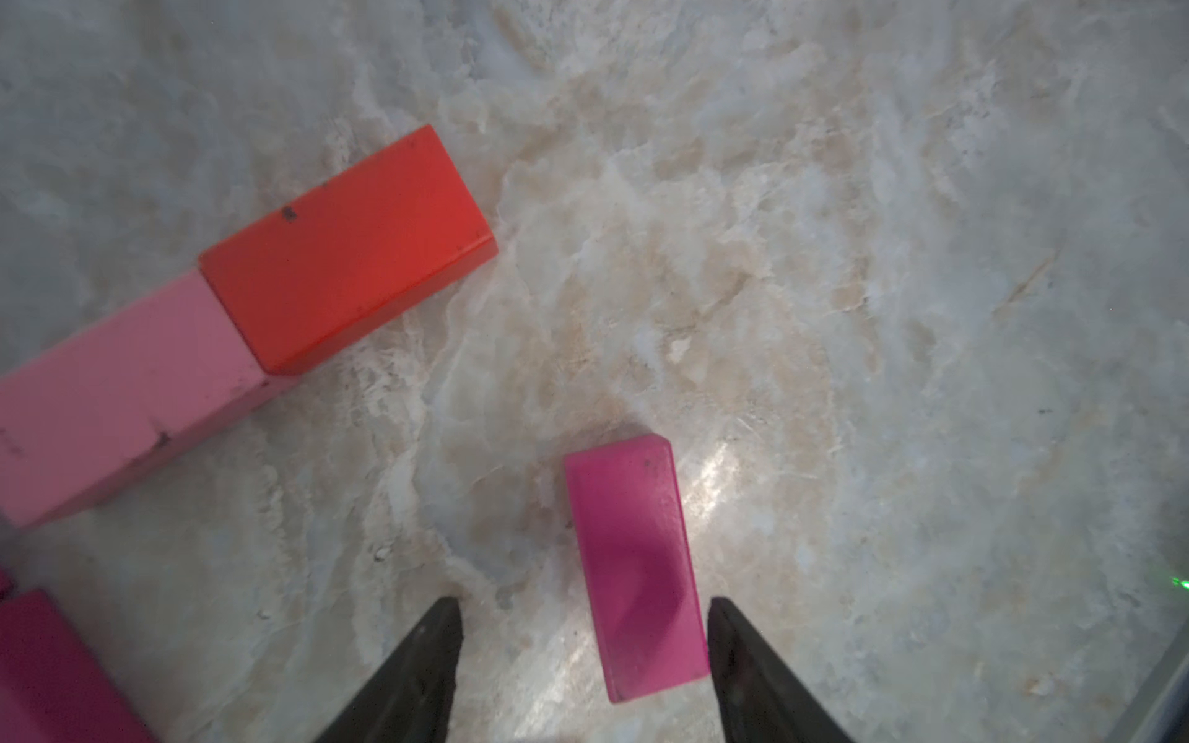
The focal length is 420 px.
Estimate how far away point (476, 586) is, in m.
0.118
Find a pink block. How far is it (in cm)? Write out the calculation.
Location: (641, 594)
Edge pixels: (586, 577), (690, 558)
Apparent size = sqrt((690 - 586)**2 + (577 - 558)**2) = 106 px
Physical size ~ 2.7 cm
Depth = focal length * physical size / apparent size = 420 * 2.7 / 106 = 10.7 cm
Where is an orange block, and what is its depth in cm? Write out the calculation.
Location: (316, 274)
Edge pixels: (235, 323), (467, 189)
Apparent size = sqrt((467 - 235)**2 + (323 - 189)**2) = 268 px
Physical size ~ 6.1 cm
Depth = focal length * physical size / apparent size = 420 * 6.1 / 268 = 9.6 cm
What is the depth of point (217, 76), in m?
0.109
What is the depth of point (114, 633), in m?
0.108
